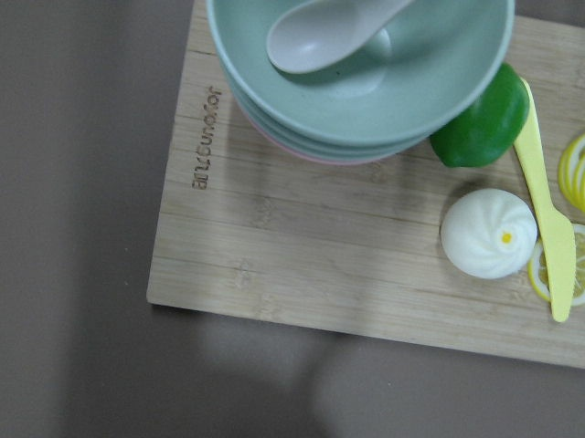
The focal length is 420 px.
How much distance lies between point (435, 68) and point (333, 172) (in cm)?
9.7

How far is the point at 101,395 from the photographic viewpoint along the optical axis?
0.31 m

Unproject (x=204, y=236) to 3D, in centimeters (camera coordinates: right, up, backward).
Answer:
(-6.2, -1.3, -29.3)

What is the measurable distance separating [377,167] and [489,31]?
0.11 meters

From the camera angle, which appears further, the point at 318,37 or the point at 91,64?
the point at 91,64

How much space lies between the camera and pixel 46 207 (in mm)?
302

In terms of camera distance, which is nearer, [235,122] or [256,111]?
[256,111]

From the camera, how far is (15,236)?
303 millimetres

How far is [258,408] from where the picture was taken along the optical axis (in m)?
0.31

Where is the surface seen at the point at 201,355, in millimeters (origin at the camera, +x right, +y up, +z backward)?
(-67, -101, -309)

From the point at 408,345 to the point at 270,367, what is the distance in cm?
10.3

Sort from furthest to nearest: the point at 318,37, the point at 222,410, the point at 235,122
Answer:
the point at 222,410, the point at 235,122, the point at 318,37

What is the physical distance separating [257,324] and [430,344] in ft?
0.41

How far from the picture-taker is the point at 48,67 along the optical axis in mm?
298

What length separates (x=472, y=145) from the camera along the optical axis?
0.837 feet

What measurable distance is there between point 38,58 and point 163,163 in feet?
0.38

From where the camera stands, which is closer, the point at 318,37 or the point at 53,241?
the point at 318,37

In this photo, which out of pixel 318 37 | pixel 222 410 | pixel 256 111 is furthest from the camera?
pixel 222 410

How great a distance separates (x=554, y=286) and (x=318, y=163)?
0.616 feet

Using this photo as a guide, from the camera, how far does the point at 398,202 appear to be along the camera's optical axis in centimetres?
29.6

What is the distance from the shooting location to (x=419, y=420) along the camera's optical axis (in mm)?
315

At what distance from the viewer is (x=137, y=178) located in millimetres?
302

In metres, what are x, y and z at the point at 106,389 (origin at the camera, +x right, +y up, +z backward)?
(-0.137, -0.126, -0.309)
